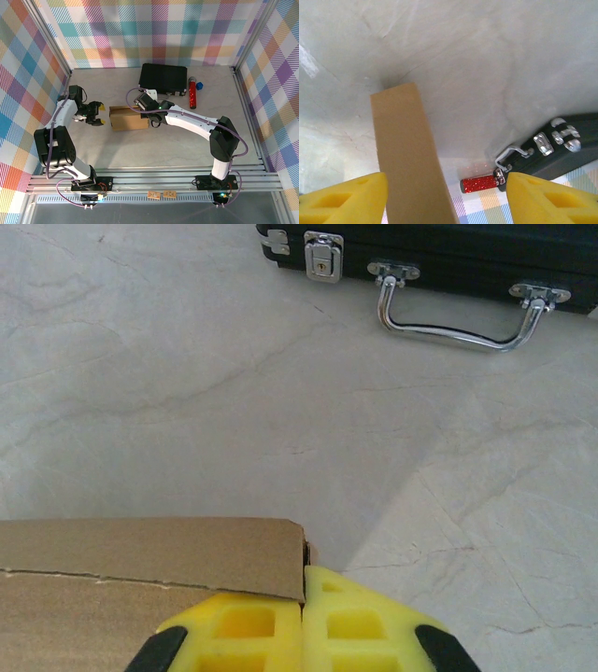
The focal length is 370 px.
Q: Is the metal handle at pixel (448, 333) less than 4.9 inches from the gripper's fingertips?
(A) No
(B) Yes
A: A
